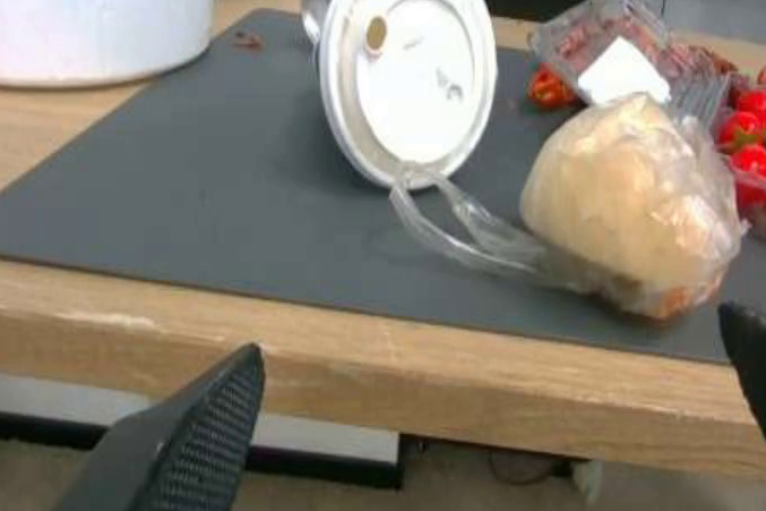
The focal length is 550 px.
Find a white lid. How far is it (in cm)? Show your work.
Position in the image: (406, 71)
Opposite edges: (320, 75), (494, 43)
Size in the image = sqrt((494 - 320)^2 + (75 - 43)^2) = 177 px
Actual size ≈ 8.8 cm
Depth = focal length * actual size / size in the image = 550 * 8.8 / 177 = 27.3 cm
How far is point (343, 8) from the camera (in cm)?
24.6
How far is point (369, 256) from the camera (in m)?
0.24
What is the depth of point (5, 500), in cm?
102.1
